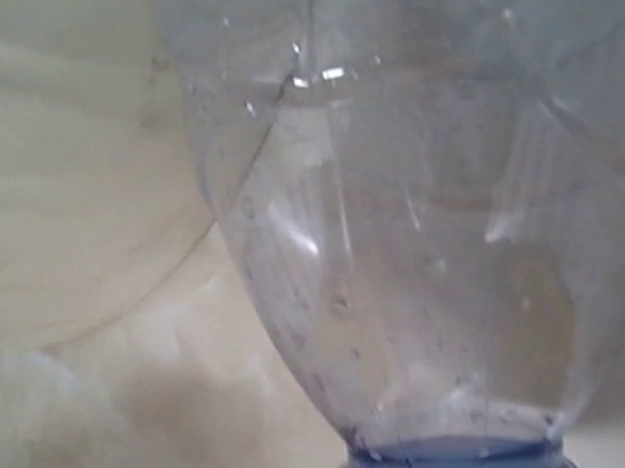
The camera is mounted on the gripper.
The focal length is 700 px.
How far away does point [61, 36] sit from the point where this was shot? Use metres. About 0.105 m
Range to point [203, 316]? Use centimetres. About 16.2 cm
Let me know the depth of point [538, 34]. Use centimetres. About 11.6 cm
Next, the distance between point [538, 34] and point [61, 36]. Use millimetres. About 74 mm
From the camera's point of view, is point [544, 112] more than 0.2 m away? No
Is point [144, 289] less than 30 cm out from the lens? Yes
